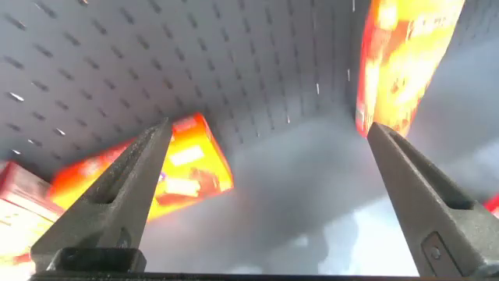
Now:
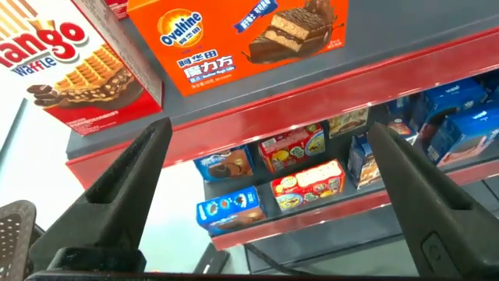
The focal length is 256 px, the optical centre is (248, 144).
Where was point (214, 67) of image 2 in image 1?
out of view
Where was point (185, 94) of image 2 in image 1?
out of view
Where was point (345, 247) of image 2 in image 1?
out of view
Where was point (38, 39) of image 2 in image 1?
out of view
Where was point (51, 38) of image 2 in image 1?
out of view
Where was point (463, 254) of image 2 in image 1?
on the gripper
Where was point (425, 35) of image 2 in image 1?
out of view
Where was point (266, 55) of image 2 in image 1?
out of view
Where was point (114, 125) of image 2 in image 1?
out of view
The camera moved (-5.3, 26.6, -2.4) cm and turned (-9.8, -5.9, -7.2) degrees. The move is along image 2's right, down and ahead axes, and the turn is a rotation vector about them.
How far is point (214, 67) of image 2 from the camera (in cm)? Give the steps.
Match in image 1: out of view, so can't triangulate
Depth by eye ≈ 26.7 cm
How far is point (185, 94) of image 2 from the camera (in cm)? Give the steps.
Match in image 1: out of view, so can't triangulate
Depth by eye ≈ 29.5 cm
